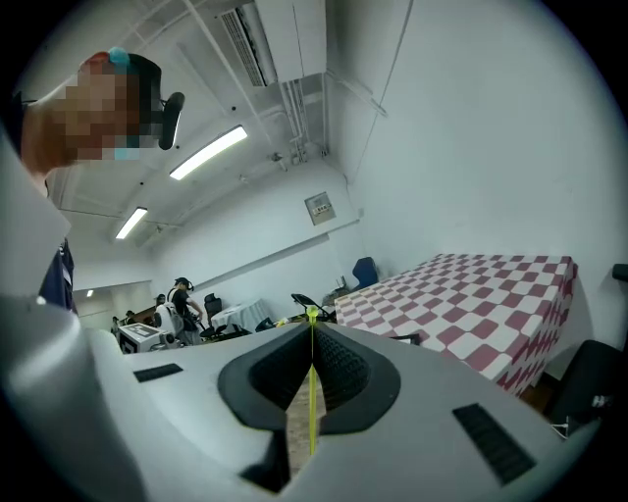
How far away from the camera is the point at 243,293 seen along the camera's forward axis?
3.056 meters

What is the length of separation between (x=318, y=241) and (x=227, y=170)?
2367mm

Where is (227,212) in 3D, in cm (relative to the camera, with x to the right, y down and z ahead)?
(-196.6, -83.7, 303.3)

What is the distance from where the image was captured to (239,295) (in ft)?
10.042

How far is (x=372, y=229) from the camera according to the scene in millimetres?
2630

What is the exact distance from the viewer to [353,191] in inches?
108.25

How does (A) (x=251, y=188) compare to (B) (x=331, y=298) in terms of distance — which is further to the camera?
(A) (x=251, y=188)

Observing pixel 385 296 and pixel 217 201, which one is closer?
pixel 385 296

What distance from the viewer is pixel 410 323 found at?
1.629 ft

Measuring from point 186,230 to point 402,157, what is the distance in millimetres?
4531

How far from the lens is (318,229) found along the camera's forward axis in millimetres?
2924

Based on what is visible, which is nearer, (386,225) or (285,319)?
(285,319)

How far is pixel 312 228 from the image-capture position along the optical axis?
2.932 m

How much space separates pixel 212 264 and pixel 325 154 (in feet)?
11.633

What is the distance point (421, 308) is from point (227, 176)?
3607 mm

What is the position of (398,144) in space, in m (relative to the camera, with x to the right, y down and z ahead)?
(0.737, -0.908, 1.022)

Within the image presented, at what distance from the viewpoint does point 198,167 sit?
82.78 inches
